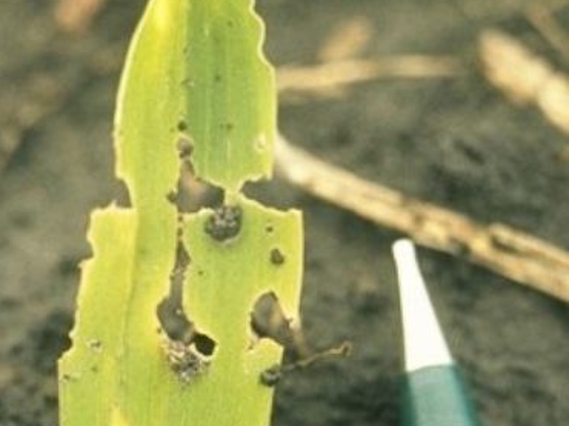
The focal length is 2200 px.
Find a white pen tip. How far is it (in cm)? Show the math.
Location: (417, 314)
Opposite edges: (400, 240), (429, 365)
Size in pixels = √((429 - 400)² + (365 - 240)²) = 128 px
Physical size ≈ 1.3 cm
Depth = focal length · physical size / size in pixels = 2200 · 1.3 / 128 = 22.3 cm
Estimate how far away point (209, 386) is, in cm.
20.4
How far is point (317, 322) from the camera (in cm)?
24.0
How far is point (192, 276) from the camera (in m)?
0.207
